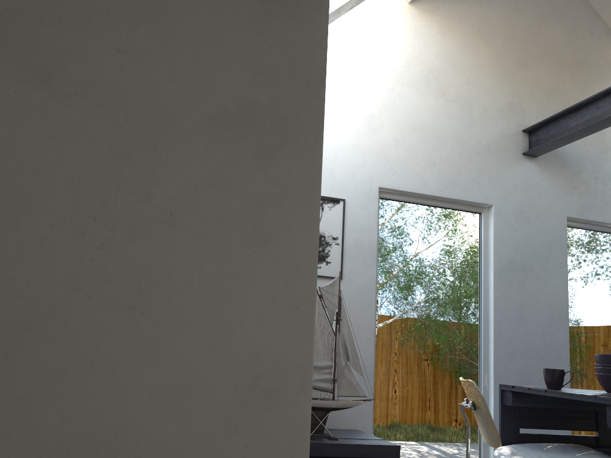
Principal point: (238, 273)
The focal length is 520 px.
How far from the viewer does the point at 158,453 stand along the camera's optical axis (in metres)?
1.51

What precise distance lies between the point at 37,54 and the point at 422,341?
3.23 m

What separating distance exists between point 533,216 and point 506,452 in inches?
83.9

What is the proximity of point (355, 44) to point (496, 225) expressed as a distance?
1.75 m

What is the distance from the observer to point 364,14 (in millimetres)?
3973

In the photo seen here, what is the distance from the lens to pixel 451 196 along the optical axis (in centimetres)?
397

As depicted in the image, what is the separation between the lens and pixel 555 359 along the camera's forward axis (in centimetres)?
403

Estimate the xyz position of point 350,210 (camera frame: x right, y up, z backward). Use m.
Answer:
(0.79, 0.45, -3.75)

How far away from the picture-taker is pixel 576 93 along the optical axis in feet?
14.4

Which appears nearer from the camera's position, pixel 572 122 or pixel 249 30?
pixel 249 30

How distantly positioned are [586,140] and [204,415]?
4390mm

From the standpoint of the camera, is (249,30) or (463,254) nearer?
(249,30)

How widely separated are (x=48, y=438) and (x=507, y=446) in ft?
8.27

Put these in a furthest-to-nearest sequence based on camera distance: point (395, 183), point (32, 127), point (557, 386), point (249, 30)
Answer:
point (395, 183) → point (557, 386) → point (249, 30) → point (32, 127)

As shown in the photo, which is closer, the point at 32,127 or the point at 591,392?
the point at 32,127

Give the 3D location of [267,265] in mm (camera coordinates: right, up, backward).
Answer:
(85, 27, -1661)

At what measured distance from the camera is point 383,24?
4.01m

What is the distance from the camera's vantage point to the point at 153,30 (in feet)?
5.44

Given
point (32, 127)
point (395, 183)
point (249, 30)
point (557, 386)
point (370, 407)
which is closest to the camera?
point (32, 127)

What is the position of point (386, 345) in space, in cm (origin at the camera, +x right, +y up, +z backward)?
(106, -53, -380)

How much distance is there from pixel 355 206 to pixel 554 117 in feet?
5.54

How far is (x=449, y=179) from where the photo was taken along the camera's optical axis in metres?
3.99

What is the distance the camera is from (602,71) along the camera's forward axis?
4.49 meters
